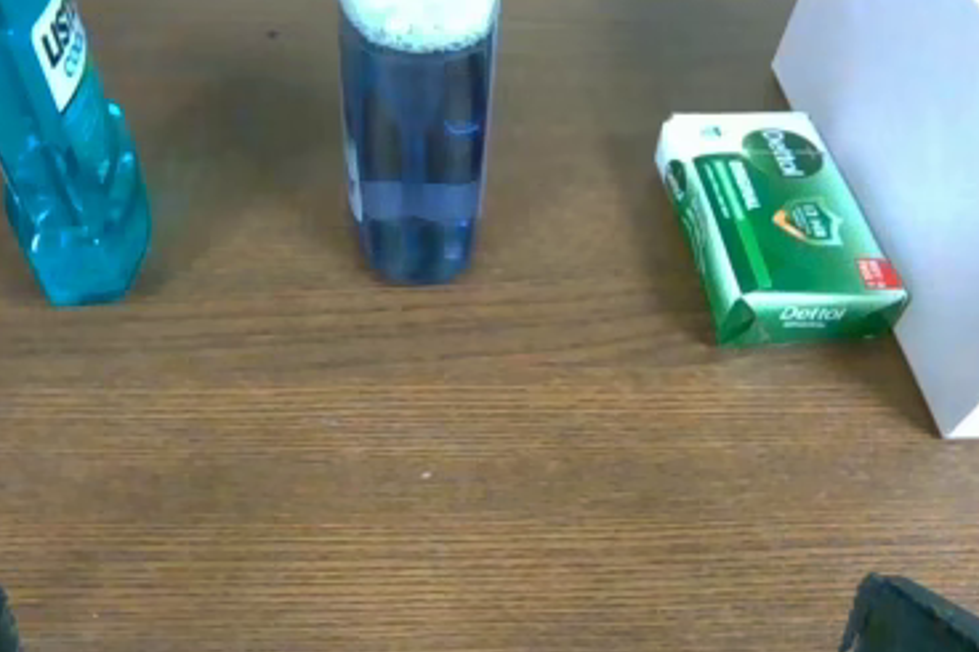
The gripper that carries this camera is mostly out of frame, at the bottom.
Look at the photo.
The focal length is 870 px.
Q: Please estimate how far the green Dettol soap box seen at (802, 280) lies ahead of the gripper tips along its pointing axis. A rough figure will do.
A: About 17 centimetres.
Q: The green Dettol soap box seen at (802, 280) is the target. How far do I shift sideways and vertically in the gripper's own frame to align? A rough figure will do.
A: 11 centimetres to the right, 3 centimetres down.
